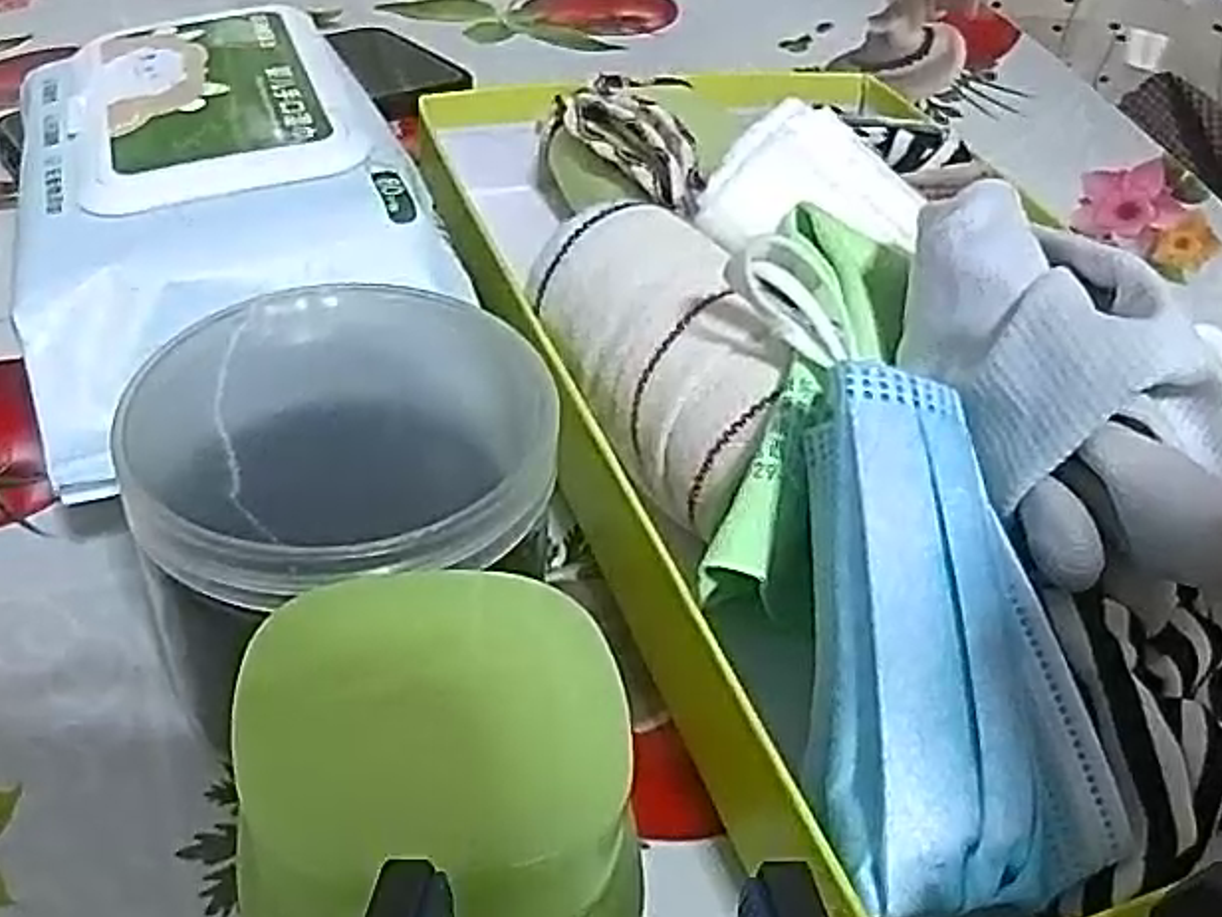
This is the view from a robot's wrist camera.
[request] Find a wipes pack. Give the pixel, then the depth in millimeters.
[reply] x=193, y=173, 231 mm
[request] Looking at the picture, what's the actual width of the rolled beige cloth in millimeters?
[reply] 38 mm
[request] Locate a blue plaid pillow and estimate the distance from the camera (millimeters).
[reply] No blue plaid pillow in this image
